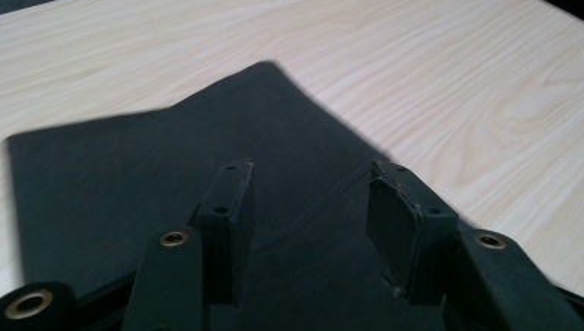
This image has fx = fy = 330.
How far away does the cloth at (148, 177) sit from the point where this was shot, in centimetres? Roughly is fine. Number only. 21
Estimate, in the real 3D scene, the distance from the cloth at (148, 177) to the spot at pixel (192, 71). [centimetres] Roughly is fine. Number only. 11
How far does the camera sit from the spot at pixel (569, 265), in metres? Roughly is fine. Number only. 0.20
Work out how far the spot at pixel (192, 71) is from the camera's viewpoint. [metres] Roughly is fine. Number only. 0.27
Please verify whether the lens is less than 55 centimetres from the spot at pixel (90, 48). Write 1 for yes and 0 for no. 1
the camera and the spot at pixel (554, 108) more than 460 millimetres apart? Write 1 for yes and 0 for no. 0
